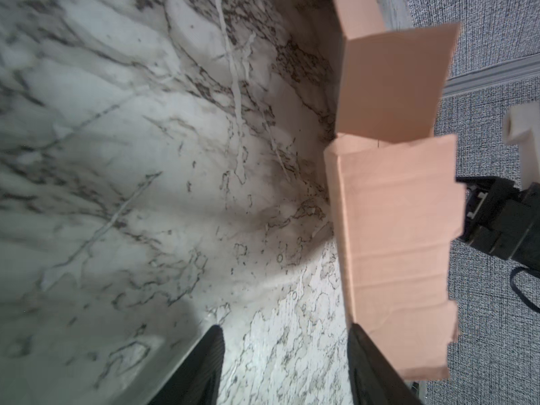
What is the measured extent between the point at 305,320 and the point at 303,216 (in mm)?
70

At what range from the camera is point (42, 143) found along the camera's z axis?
6.6 centimetres

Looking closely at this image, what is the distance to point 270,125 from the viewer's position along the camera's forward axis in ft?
0.439

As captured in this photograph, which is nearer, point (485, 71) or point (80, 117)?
point (80, 117)

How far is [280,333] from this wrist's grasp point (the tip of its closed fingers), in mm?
52

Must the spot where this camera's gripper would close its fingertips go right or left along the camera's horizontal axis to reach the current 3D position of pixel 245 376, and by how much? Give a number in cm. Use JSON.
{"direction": "left", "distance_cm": 1.8}

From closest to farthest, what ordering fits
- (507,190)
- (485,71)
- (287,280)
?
(287,280) → (507,190) → (485,71)

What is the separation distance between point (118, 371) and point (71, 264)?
0.038 m

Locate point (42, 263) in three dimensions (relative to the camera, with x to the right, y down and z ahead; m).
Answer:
(-0.062, 0.016, 0.065)

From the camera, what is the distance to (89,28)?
7.3 centimetres

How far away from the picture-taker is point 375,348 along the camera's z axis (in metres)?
0.076

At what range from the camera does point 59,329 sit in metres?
0.068

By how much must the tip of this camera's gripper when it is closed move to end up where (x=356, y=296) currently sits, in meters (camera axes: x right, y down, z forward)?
(0.032, -0.014, 0.002)

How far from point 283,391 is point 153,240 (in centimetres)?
12.6

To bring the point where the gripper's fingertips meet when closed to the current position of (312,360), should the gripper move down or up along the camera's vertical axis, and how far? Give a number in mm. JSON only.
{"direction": "down", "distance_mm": 59}

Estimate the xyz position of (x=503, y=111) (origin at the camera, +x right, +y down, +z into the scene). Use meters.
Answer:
(0.645, -0.235, 0.592)

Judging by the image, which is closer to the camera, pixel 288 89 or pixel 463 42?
pixel 288 89

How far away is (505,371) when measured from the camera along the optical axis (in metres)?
0.532

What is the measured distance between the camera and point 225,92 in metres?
0.110

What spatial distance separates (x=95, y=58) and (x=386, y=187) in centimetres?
10.7

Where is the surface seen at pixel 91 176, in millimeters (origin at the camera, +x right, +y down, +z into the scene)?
(-55, -8, 73)

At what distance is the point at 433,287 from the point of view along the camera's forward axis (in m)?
0.095

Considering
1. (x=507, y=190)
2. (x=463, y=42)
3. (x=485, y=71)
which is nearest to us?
(x=507, y=190)

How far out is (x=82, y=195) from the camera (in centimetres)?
7.2

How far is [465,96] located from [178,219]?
2.916 feet

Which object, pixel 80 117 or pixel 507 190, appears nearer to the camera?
pixel 80 117

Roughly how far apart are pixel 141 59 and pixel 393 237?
11.4cm
